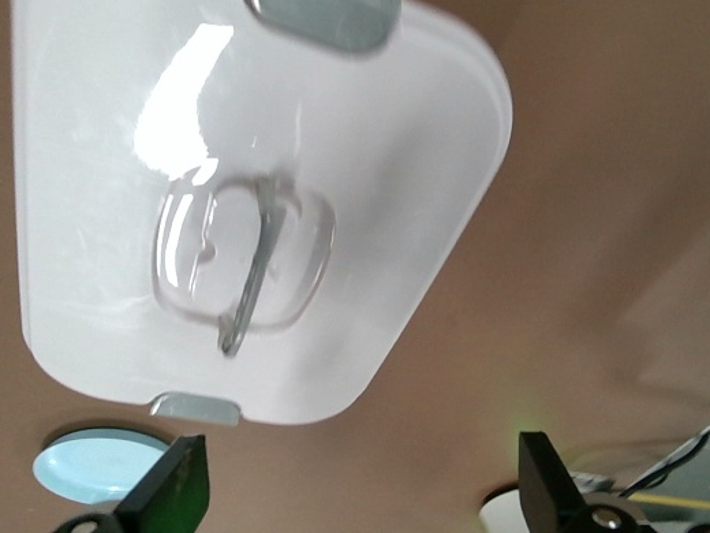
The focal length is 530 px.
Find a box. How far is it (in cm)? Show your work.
Position in the image: (367, 99)
Edges: (15, 172), (496, 172)
Apparent size = 496 - 15 = 481 px
Real size ≈ 24.9 cm
Distance = focal length · real size / apparent size = 530 · 24.9 / 481 = 27.4 cm
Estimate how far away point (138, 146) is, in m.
0.261
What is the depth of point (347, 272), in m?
0.331
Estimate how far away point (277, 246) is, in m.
0.313
